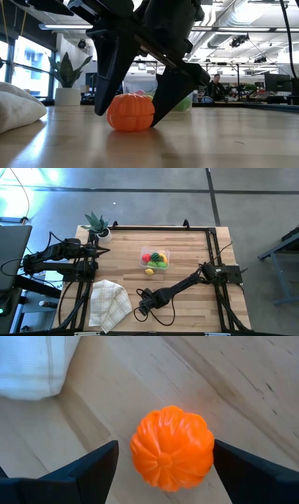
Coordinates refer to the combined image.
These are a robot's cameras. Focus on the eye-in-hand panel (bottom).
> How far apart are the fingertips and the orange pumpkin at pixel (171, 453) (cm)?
2.3 centimeters
